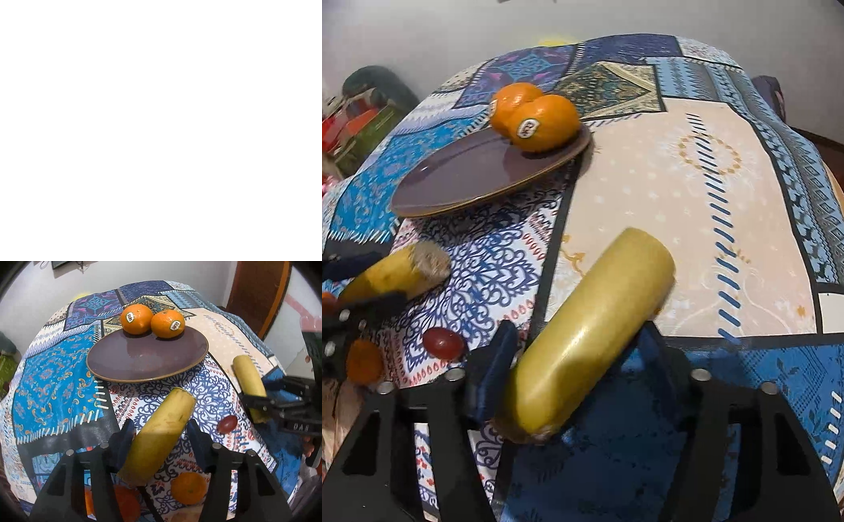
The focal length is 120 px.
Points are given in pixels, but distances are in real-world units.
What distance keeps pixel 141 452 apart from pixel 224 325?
0.326m

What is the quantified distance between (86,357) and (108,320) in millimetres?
193

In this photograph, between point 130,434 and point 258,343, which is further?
point 258,343

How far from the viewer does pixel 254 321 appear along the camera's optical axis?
1196 mm

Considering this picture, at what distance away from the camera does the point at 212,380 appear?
0.532 ft

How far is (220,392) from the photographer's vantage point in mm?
153

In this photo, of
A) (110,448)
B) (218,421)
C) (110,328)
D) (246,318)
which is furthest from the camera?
(246,318)

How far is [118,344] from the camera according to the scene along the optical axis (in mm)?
198

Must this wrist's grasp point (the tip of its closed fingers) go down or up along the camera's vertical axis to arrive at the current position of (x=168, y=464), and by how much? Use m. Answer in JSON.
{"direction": "down", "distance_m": 0.041}

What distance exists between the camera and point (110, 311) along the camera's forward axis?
1.026ft

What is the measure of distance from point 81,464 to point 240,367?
218 mm

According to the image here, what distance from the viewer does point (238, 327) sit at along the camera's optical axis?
257mm

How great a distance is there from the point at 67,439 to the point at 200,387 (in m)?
0.190

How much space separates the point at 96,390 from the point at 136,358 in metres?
0.075

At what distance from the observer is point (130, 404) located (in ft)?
0.472

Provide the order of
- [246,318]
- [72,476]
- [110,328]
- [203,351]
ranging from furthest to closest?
[246,318] > [110,328] > [203,351] > [72,476]

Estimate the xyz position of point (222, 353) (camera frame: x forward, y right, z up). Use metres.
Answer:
(0.198, 0.110, 0.066)

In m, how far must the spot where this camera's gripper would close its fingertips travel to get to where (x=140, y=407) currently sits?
0.031

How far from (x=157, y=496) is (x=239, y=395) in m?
0.167

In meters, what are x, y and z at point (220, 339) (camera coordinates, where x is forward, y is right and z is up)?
(0.220, 0.123, 0.105)

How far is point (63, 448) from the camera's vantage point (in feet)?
0.356

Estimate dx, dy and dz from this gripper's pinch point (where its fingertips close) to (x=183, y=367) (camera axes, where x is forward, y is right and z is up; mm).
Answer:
(6, 25, 61)

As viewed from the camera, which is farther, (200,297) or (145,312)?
(200,297)

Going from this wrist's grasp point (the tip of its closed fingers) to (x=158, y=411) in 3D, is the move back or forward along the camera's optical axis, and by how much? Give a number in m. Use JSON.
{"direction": "back", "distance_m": 0.019}

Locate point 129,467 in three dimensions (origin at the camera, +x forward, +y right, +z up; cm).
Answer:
(8.8, -2.7, -6.5)

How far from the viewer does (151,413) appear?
0.140m
